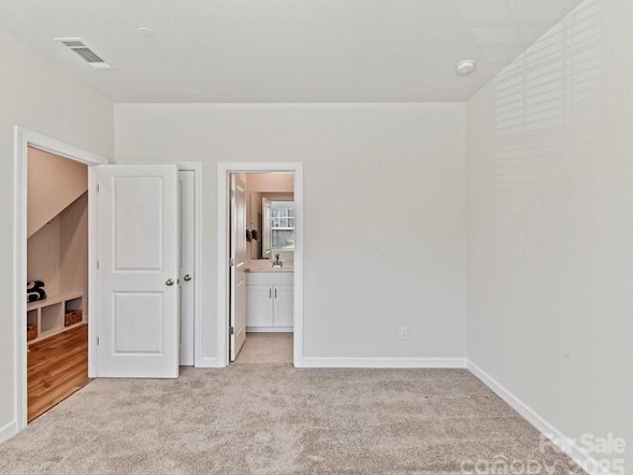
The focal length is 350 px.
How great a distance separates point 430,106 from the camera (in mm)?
3523

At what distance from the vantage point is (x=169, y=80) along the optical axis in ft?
9.61

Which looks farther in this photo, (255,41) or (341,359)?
(341,359)

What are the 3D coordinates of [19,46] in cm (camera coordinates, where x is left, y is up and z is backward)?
(205, 132, -232)

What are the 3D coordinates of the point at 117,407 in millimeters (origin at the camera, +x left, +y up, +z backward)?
(1558, -1332, -2649)

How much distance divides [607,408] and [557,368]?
0.39m

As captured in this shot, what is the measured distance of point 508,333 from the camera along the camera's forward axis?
110 inches

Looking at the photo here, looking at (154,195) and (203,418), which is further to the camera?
(154,195)

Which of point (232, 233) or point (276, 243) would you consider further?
point (276, 243)

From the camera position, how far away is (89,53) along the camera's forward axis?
98.2 inches

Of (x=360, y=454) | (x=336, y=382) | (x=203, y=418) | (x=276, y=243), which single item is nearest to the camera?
(x=360, y=454)

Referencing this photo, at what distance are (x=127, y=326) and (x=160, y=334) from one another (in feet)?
1.11

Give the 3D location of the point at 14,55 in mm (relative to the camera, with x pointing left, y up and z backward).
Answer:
(2050, 1236, -2281)

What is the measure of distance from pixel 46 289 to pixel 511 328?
5763mm

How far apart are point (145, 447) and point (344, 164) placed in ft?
9.28

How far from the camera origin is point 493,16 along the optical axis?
84.9 inches

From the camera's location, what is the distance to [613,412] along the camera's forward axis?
1850 mm

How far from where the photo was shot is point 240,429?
7.77 ft

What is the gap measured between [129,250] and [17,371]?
1249 millimetres

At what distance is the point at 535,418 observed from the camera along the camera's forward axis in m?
2.45

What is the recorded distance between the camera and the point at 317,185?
3.51 m

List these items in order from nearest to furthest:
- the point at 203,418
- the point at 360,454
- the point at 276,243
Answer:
the point at 360,454
the point at 203,418
the point at 276,243

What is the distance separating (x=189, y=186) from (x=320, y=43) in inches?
74.3
